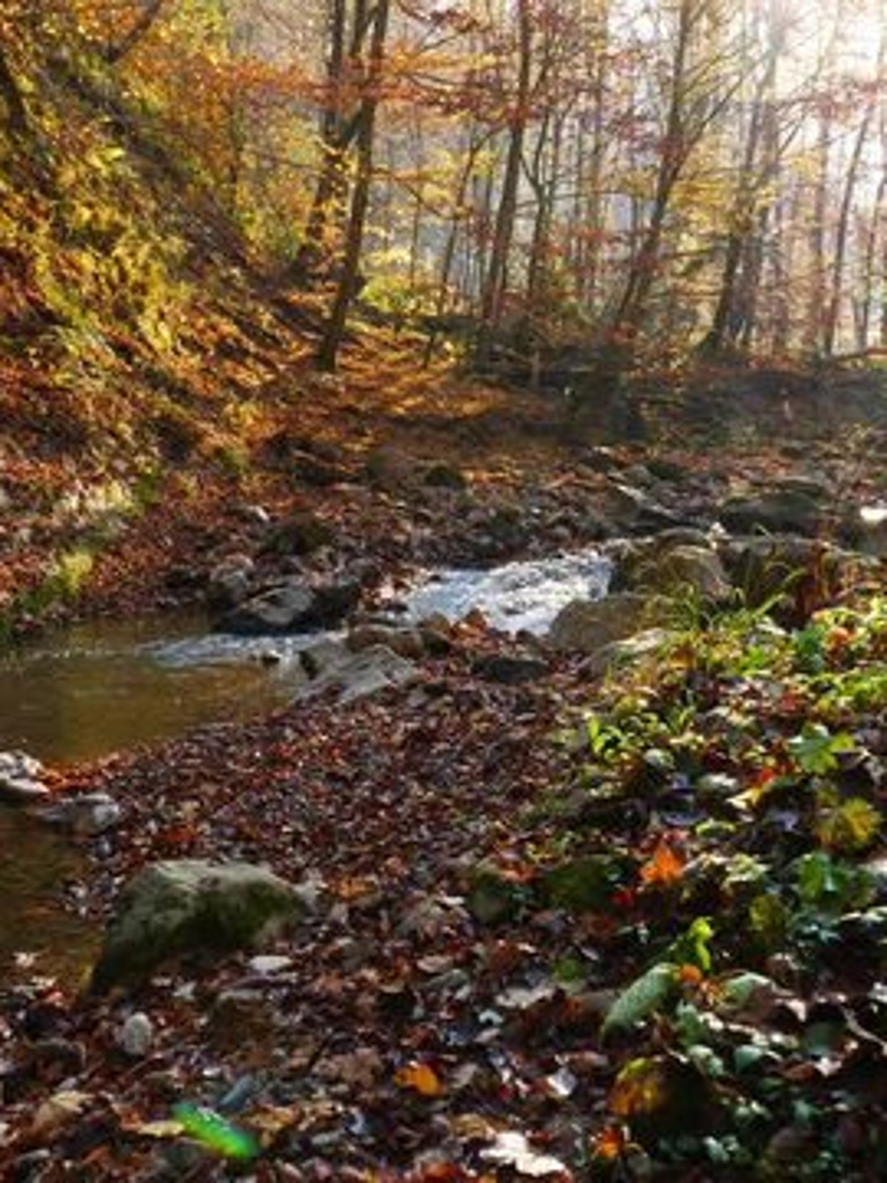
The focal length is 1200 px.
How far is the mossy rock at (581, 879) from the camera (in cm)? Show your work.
Edge pixels: (534, 885), (628, 876)
Actual span ≈ 37.0 cm
Span in pixels = √((628 - 534)² + (885 - 876)²) = 94 px
Distance = focal length × actual span / span in pixels = 1200 × 37.0 / 94 = 472.3 cm
